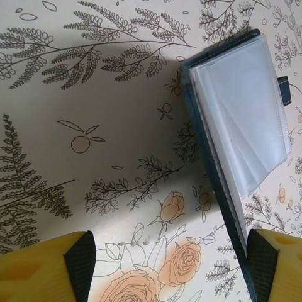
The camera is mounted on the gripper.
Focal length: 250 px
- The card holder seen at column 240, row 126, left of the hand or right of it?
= right
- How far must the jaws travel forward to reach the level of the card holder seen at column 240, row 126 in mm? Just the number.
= 84
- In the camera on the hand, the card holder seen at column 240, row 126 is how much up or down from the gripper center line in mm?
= up by 16
